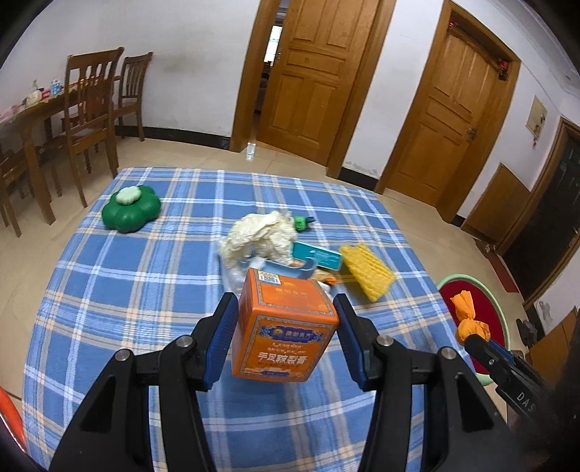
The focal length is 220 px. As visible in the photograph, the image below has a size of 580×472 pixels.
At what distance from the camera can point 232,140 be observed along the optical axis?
5.879ft

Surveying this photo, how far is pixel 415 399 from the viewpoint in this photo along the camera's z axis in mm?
163

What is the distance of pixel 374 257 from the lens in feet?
0.973

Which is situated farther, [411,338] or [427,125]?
[427,125]

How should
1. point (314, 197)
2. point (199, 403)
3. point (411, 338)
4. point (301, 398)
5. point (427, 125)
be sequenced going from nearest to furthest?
point (199, 403), point (301, 398), point (411, 338), point (314, 197), point (427, 125)

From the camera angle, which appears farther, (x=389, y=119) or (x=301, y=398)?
(x=389, y=119)

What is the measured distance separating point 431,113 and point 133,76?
277.0 centimetres

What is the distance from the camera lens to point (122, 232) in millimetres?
241

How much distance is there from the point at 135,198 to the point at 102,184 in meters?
1.484

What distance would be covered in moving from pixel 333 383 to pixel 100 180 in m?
1.860

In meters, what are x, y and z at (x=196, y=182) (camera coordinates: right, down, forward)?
(-0.166, -0.096, 0.370)

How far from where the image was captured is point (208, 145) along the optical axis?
183.4 cm

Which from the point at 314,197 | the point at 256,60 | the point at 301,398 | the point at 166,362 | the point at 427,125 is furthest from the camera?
the point at 427,125

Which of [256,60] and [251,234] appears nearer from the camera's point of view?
[251,234]

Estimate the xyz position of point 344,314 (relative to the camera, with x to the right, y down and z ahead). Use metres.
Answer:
(0.025, 0.036, 0.096)

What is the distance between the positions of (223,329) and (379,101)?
1.839 m

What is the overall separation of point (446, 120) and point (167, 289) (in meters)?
2.366

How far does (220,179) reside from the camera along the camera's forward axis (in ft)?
1.287

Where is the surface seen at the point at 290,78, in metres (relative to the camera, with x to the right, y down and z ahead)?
(0.008, -1.435, 1.678)

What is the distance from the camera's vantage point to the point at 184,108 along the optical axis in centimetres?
160.6

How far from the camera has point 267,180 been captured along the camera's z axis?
426 millimetres

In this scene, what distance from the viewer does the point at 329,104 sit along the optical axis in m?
1.688

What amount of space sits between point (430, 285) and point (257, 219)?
29.0cm
